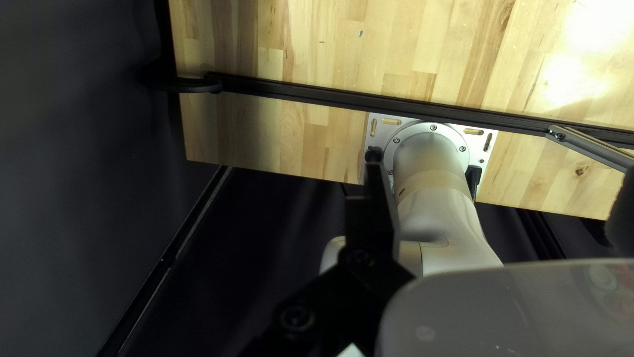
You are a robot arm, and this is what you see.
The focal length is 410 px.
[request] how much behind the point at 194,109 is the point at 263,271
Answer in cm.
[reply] 17.3 centimetres
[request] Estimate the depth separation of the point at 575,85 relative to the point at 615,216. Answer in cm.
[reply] 38.9 centimetres
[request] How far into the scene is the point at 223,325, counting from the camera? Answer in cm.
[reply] 72.3 centimetres
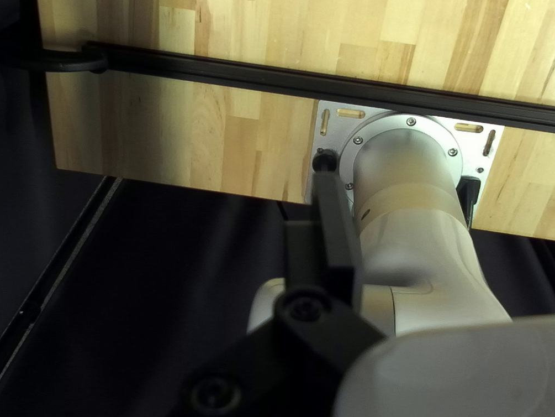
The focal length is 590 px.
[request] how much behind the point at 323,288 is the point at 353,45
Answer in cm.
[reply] 45.0 centimetres
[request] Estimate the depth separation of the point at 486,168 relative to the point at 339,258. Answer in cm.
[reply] 50.7 centimetres
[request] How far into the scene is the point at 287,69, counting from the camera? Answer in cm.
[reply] 57.9 centimetres
